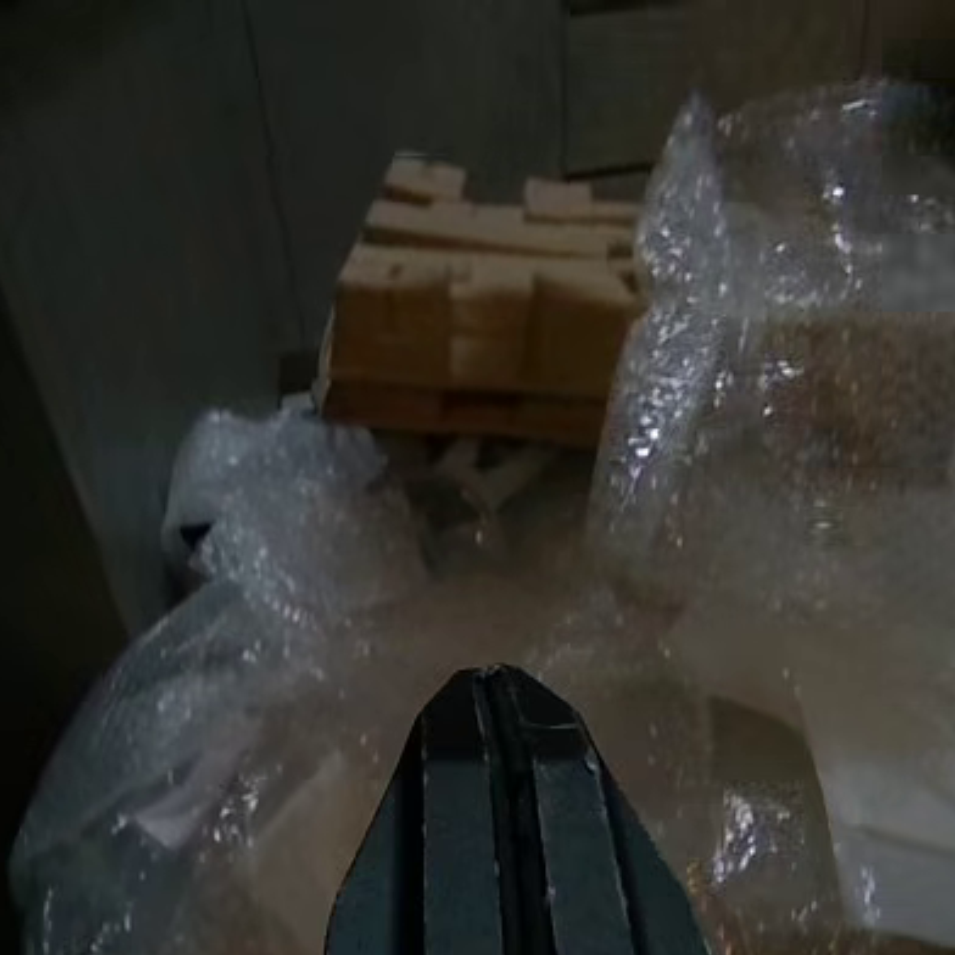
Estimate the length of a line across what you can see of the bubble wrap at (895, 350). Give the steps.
Actual size ≈ 27.6 cm
Edges: (892, 619), (899, 85)
Apparent size = √((899 - 892)² + (619 - 85)²) = 534 px
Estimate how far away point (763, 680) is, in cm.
46.2
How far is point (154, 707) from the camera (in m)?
0.539
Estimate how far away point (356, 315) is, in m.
0.474
